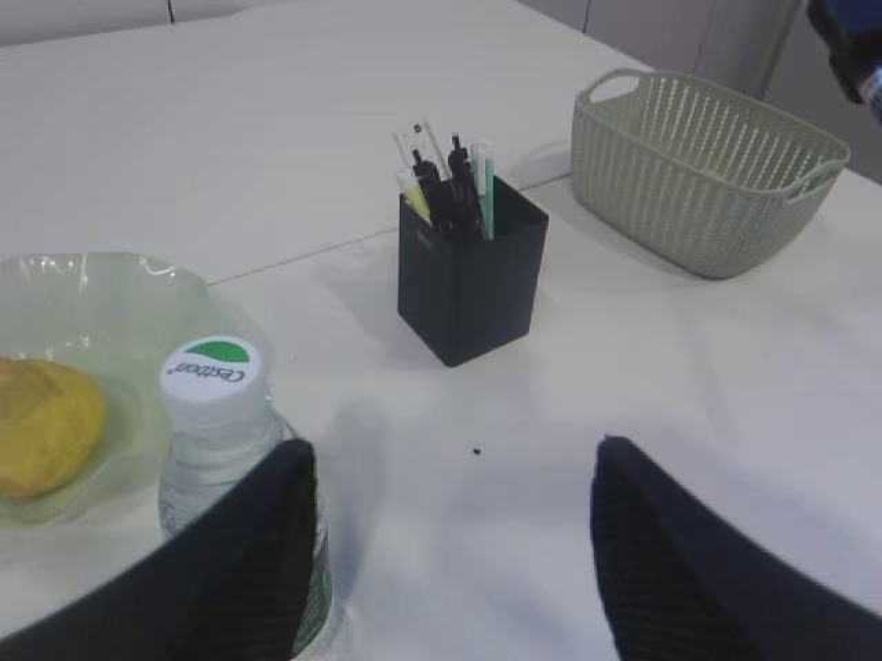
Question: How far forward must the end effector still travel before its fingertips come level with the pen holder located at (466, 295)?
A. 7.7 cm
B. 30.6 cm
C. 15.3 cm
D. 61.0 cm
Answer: B. 30.6 cm

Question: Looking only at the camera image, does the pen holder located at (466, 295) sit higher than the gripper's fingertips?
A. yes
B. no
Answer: A. yes

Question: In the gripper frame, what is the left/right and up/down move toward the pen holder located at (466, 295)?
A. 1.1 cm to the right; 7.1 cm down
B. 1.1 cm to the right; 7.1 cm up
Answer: A. 1.1 cm to the right; 7.1 cm down

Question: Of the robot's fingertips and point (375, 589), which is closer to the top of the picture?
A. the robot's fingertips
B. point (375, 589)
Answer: A. the robot's fingertips

